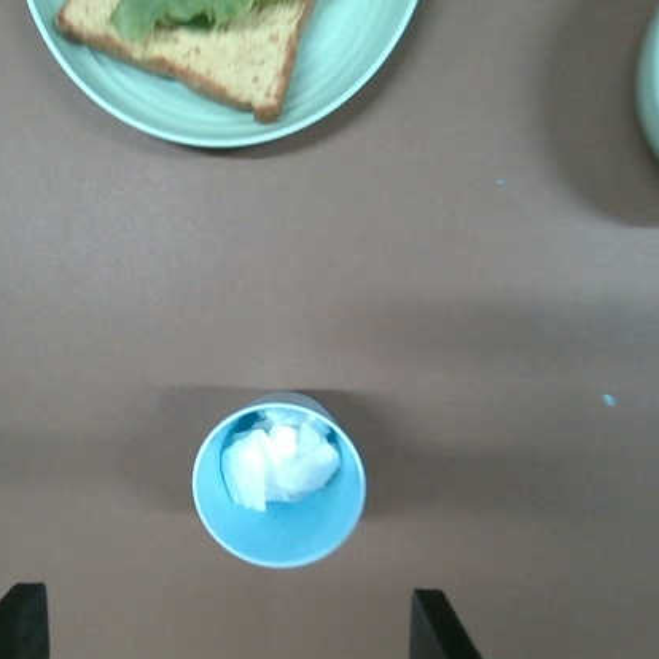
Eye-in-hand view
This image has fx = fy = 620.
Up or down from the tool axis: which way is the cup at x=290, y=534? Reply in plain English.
Shift down.
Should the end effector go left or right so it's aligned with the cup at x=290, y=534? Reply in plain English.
Right, as far as I can tell.
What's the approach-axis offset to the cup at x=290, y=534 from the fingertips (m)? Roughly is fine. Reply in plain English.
I'd say 0.14 m.
